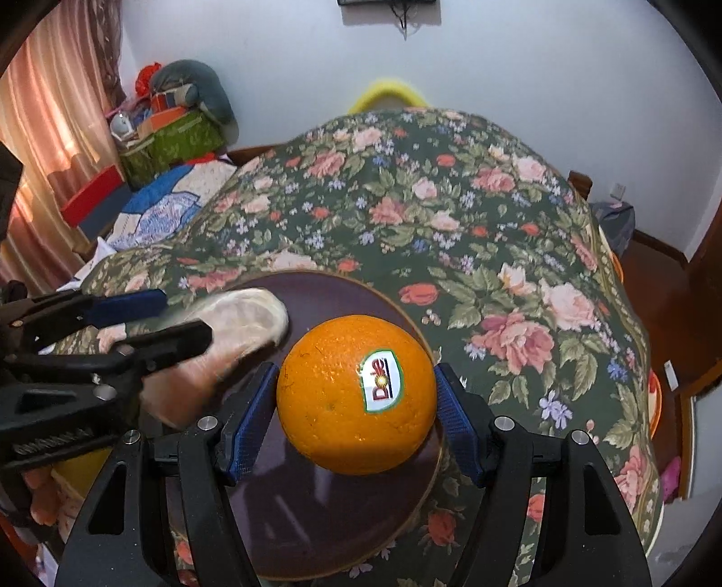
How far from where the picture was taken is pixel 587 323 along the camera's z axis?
166 millimetres

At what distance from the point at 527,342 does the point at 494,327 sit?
0.087 feet

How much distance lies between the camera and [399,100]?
0.999m

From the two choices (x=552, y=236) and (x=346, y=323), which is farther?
(x=552, y=236)

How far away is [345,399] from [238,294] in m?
0.124

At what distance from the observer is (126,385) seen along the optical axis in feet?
0.227

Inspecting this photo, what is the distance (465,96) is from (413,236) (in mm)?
1104

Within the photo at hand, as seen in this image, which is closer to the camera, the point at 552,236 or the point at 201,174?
the point at 552,236

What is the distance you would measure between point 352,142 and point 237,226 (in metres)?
0.225

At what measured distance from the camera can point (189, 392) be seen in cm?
14.7

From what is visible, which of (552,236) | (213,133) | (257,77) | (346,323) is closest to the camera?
(346,323)

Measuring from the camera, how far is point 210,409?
0.151 m

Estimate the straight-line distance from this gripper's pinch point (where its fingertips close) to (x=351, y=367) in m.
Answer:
0.036

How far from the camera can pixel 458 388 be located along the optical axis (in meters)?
0.092

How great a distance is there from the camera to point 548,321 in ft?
0.573

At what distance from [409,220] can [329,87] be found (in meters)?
1.162

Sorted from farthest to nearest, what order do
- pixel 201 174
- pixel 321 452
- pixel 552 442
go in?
pixel 201 174 → pixel 321 452 → pixel 552 442

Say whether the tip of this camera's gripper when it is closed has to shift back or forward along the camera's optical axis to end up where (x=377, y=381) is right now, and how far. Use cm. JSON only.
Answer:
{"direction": "back", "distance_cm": 3.6}

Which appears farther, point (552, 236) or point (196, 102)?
point (196, 102)

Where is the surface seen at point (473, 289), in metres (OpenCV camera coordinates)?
(0.098, -0.008, 0.212)

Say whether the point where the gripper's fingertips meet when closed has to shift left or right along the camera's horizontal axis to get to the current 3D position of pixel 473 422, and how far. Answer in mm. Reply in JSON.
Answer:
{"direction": "right", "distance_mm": 36}

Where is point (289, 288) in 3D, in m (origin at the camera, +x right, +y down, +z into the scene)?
(-0.043, -0.008, 0.189)

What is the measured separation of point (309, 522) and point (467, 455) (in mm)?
92

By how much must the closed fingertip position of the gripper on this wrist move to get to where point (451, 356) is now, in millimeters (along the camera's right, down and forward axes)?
(59, -2, 32)

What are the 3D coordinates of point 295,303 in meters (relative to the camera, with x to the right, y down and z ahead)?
(-0.038, 0.003, 0.185)

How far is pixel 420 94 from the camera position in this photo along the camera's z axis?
0.963 m

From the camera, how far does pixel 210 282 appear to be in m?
0.229
